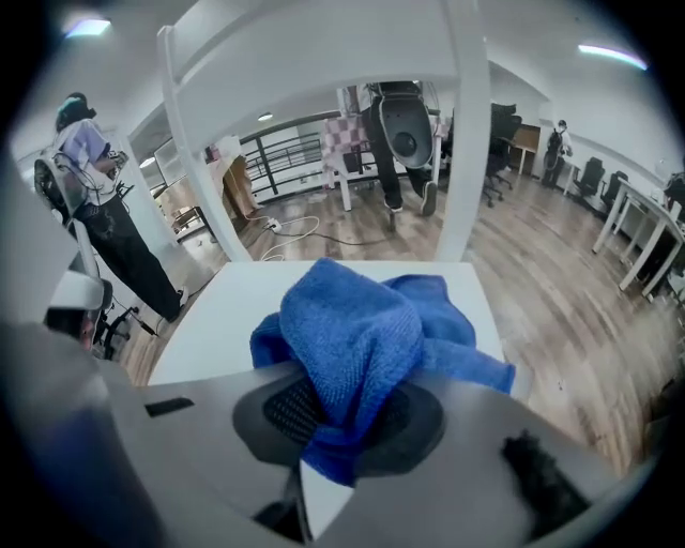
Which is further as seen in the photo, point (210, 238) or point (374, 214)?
point (210, 238)

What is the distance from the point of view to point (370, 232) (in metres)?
1.071

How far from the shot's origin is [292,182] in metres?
2.161

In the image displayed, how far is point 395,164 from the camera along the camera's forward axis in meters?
2.139

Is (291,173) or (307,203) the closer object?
(307,203)

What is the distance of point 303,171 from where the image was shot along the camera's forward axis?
83.27 inches

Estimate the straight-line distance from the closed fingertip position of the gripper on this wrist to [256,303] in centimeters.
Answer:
13.5

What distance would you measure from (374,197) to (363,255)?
37.71 inches

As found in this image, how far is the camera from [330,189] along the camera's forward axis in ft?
6.566

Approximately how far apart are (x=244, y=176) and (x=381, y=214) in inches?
67.81

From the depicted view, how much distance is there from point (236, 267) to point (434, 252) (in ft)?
3.011

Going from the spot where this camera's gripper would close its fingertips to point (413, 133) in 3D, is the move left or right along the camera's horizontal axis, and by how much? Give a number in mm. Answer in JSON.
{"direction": "right", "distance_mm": 432}

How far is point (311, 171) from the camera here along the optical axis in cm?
213.9

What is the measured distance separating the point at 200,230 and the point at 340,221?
2.481 meters

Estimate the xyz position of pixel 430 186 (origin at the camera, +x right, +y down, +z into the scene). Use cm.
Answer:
(59.1, -60.6, 95.7)

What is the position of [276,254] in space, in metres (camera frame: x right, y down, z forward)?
(-0.481, -0.141, 1.072)

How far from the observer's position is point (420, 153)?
31.95 inches

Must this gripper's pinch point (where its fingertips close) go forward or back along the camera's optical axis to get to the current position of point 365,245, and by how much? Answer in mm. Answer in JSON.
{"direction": "forward", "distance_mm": 867}

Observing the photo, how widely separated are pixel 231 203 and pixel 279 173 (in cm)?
83.6

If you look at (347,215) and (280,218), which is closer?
(347,215)

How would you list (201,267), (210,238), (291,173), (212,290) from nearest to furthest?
(212,290)
(201,267)
(210,238)
(291,173)

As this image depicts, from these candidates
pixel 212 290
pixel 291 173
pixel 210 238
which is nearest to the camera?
pixel 212 290

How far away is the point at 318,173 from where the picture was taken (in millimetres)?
2154

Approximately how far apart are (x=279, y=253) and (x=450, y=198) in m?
1.099

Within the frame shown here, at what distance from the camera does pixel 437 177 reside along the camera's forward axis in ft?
4.370

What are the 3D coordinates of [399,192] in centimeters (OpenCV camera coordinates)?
(42.4, -64.1, 113.9)

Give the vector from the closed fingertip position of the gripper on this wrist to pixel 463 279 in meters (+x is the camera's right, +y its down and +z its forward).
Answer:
(0.141, -0.047, 0.051)
